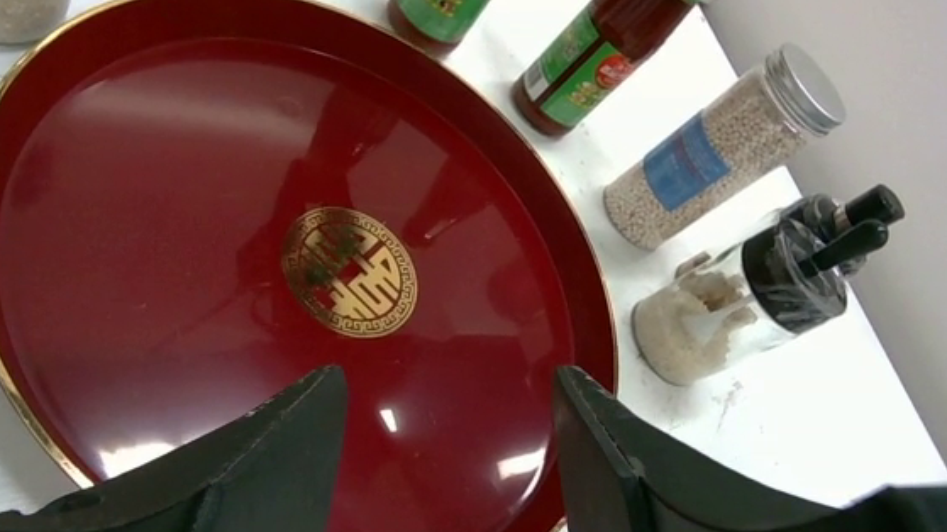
Input: Would you say the round red tray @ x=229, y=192 is left or right of the gripper?
[A] left
[B] right
Output: A
Input: What's the remaining forward stroke to the round red tray?
[A] 14.8cm
[B] 27.5cm
Output: A
